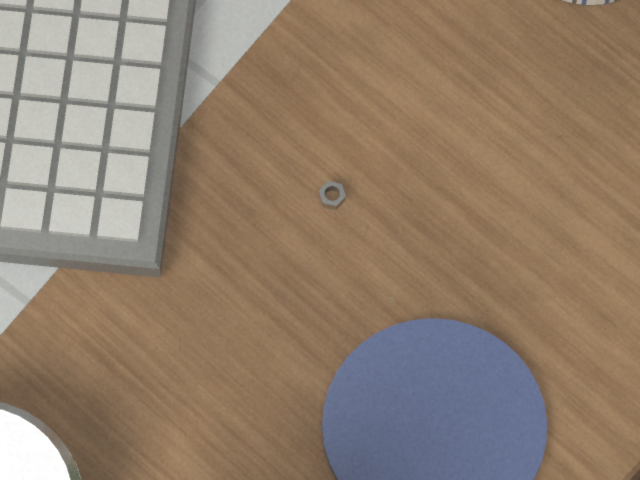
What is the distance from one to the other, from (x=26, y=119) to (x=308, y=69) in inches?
4.61

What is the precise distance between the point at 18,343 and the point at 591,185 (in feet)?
0.775

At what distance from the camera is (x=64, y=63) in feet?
3.766

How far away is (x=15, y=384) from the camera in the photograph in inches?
44.07

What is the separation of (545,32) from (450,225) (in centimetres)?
9.3

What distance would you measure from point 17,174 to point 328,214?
0.124 m

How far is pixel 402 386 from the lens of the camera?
43.95 inches

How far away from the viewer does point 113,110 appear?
1.144 metres

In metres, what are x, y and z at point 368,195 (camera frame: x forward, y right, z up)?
(1.148, 0.019, 0.018)

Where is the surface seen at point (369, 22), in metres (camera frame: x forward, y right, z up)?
(1.175, 0.020, 0.089)

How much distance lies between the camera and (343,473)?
1104 mm

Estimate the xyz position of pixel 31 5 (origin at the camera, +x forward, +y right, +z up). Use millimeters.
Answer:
(1160, -116, 95)

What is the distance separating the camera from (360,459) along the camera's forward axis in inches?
43.53

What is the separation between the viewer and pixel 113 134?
113.7cm

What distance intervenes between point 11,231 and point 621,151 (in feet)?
0.807

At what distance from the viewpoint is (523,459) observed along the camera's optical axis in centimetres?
110.6

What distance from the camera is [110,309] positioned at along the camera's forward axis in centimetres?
113.1
